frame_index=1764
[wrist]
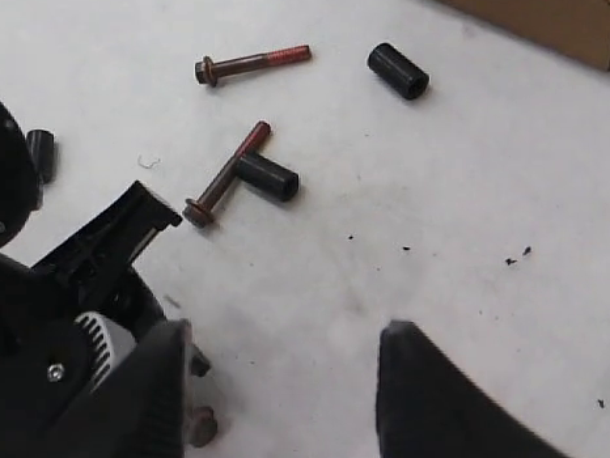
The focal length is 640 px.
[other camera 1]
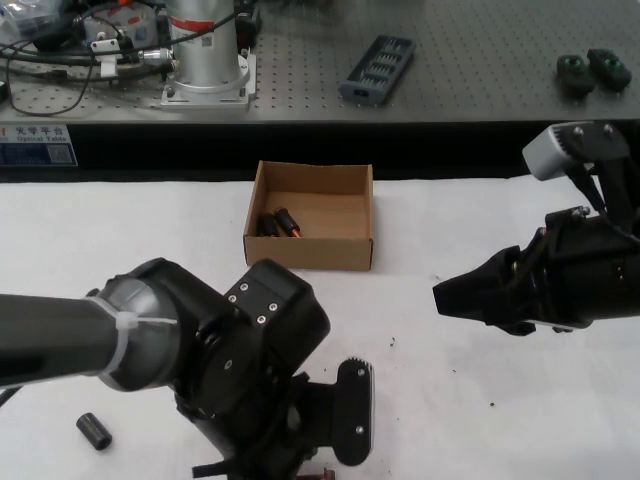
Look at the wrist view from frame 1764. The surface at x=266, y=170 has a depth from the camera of 13.9 inches.
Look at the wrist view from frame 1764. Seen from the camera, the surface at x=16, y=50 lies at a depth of 19.2 inches.
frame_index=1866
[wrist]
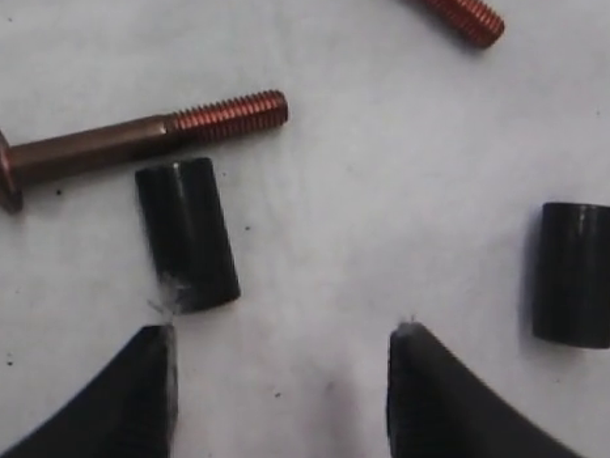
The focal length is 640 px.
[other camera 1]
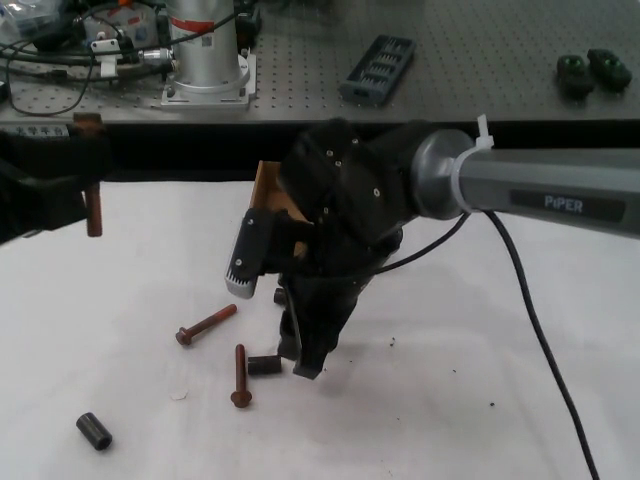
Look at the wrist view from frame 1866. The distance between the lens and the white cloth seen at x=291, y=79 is 6.4 inches.
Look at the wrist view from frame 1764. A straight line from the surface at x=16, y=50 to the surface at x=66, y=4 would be 2.1 inches long.
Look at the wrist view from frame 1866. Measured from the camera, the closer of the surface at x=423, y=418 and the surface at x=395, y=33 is the surface at x=423, y=418.
